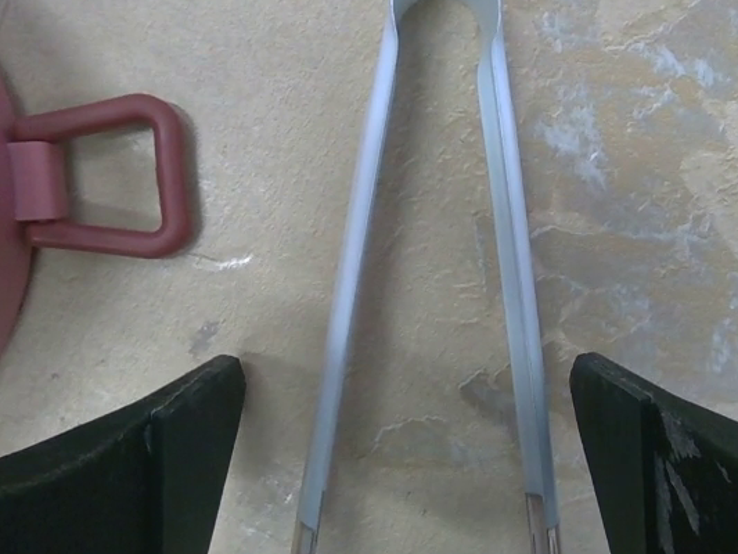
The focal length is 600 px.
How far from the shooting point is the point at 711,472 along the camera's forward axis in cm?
8.0

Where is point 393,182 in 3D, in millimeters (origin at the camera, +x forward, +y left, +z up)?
(153, -7, 24)

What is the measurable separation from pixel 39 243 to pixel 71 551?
9.1 cm

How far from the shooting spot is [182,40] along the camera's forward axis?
0.151 meters

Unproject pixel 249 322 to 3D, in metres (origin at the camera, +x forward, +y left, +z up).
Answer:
(0.157, 0.030, -0.012)

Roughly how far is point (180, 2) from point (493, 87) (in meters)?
0.080

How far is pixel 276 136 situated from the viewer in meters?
0.153

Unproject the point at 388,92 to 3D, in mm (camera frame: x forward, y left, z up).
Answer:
(145, -5, 45)

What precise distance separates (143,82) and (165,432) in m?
0.090

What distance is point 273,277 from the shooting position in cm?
15.6

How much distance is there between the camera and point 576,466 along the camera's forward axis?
0.521 ft

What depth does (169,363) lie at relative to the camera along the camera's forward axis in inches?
6.25

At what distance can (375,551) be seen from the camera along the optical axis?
0.533ft

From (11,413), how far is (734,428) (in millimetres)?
166

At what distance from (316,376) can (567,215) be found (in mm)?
77

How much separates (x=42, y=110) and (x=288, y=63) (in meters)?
0.062

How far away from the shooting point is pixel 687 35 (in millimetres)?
148

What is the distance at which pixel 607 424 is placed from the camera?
0.408ft
